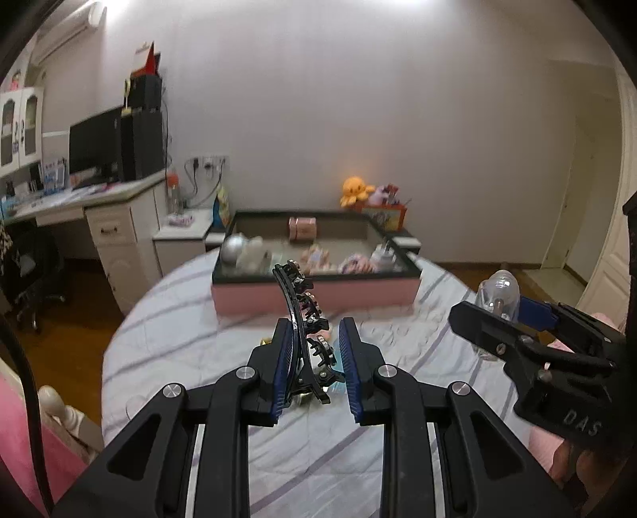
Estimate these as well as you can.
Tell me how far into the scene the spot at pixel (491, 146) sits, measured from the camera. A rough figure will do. Roughly 133cm
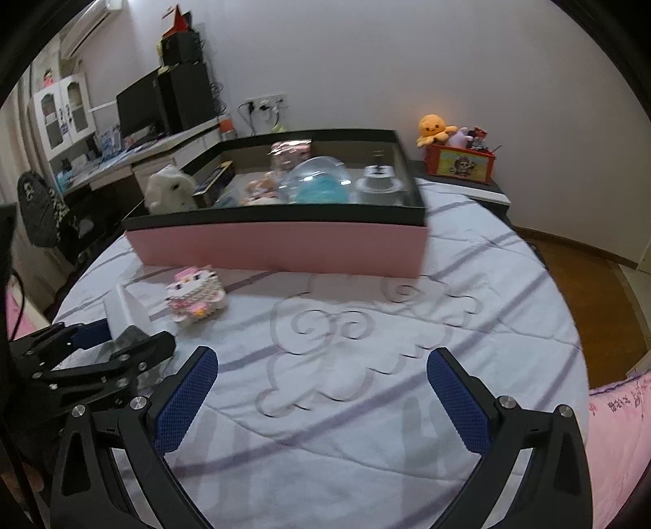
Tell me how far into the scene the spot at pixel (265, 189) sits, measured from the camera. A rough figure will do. Roughly 21cm
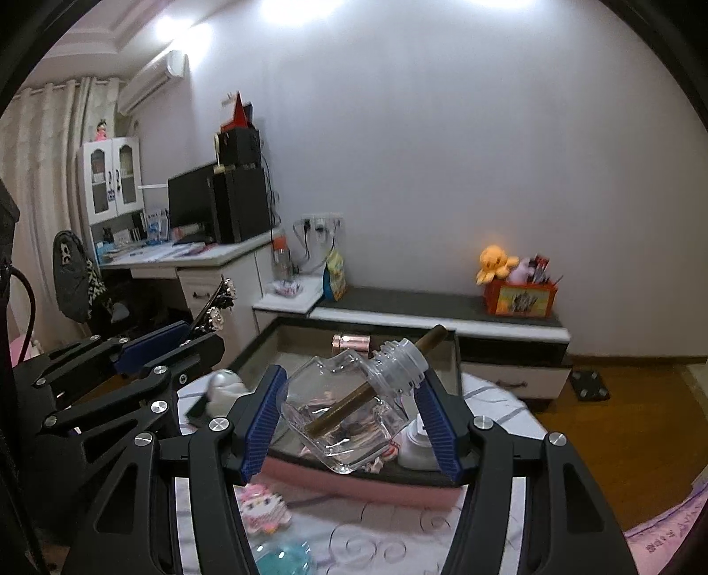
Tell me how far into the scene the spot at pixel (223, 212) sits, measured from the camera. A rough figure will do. Roughly 111cm
